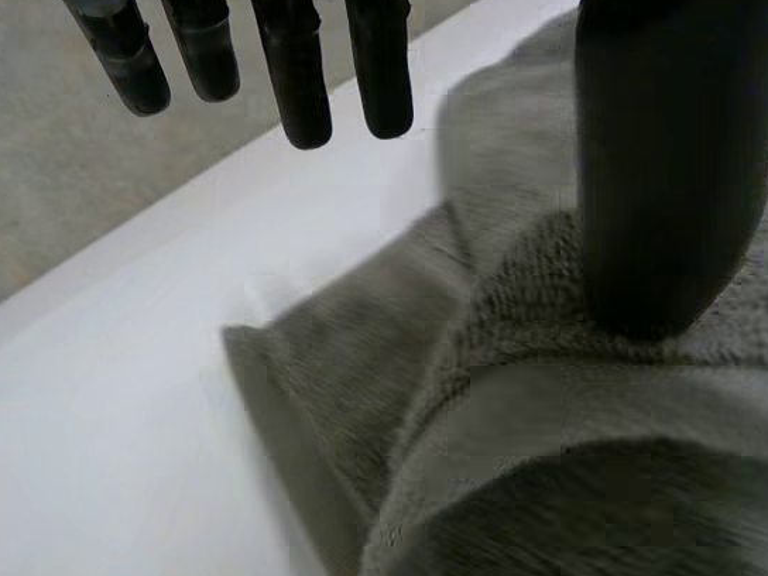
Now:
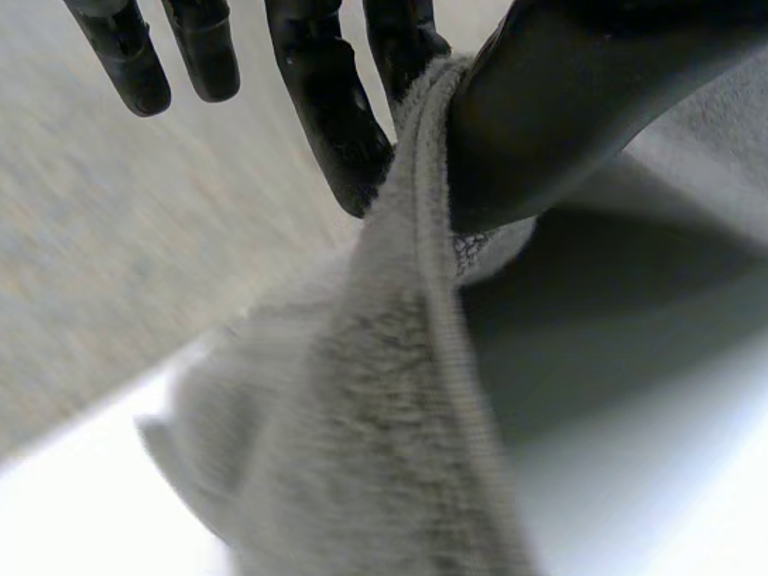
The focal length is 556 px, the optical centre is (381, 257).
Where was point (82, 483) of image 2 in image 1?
[168, 254]
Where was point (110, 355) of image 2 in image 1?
[179, 141]
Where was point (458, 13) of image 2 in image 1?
out of view
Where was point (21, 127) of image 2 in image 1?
out of view
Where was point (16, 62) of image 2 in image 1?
out of view
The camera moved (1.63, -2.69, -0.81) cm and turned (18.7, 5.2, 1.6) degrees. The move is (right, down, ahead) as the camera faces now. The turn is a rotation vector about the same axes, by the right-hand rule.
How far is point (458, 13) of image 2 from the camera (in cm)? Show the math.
Same point in image 1: out of view, so can't triangulate
Estimated depth ~ 73.8 cm
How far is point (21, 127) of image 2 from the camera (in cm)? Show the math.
Same point in image 1: out of view, so can't triangulate
Estimated depth ~ 51.5 cm
